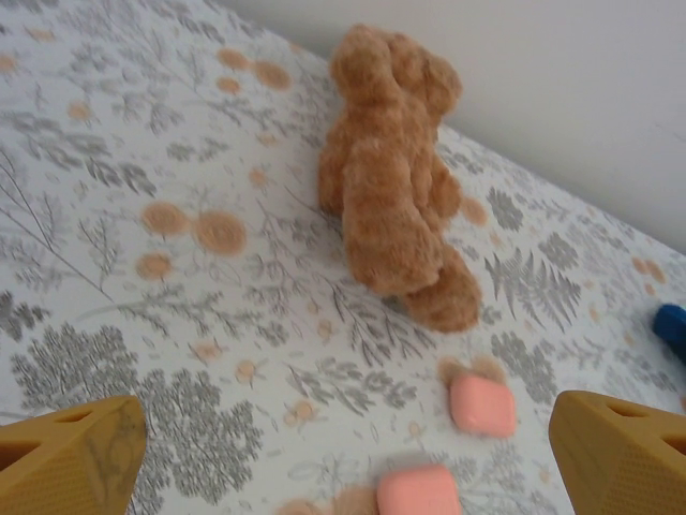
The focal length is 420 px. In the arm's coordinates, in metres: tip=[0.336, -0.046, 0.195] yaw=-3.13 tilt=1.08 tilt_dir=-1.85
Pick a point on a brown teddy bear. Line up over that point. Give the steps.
Brown teddy bear: at (387, 182)
Spot straight below the gripper: (192, 480)
Offset right in the picture ≈ 0.085 m
Offset up in the picture ≈ 0.183 m
Picture right, in the arm's axes = (cos(yaw), sin(yaw)) = (cos(-3.13), sin(-3.13)) = (-1.000, -0.012)
Picture up, in the arm's axes = (-sin(yaw), cos(yaw)) = (0.012, -1.000)
Move = offset right · picture right + offset up · picture up = 0.085 · (-1.000, -0.012) + 0.183 · (0.012, -1.000) = (-0.083, -0.184) m
Goal = tip + move = (0.336, -0.046) + (-0.083, -0.184) = (0.253, -0.230) m
Distance to move = √((-0.083)² + (-0.184)²) = 0.202 m
Already lined up (within 0.02 m)? 0.202 ≥ 0.02, so no
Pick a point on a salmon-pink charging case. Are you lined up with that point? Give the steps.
Salmon-pink charging case: at (424, 490)
Spot straight below the gripper: (192, 480)
Offset right in the picture ≈ 0.146 m
Offset up in the picture ≈ -0.003 m
Picture right, in the arm's axes = (cos(yaw), sin(yaw)) = (cos(-3.13), sin(-3.13)) = (-1.000, -0.012)
Picture up, in the arm's axes = (-sin(yaw), cos(yaw)) = (0.012, -1.000)
Move = offset right · picture right + offset up · picture up = 0.146 · (-1.000, -0.012) + (-0.003) · (0.012, -1.000) = (-0.146, 0.001) m
Goal = tip + move = (0.336, -0.046) + (-0.146, 0.001) = (0.190, -0.045) m
Distance to move = √((-0.146)² + 0.001²) = 0.146 m
Lined up (within 0.02 m)? 0.146 ≥ 0.02, so no
